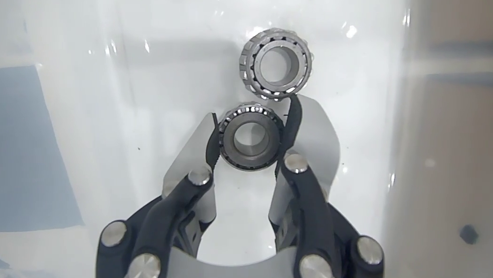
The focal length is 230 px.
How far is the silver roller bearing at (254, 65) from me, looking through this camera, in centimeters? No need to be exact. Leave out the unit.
11
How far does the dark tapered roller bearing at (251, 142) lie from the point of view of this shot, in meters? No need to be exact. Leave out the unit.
0.13
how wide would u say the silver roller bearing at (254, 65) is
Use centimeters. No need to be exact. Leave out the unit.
4
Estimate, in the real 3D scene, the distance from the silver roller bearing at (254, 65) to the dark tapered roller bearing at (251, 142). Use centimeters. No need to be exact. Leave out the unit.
4
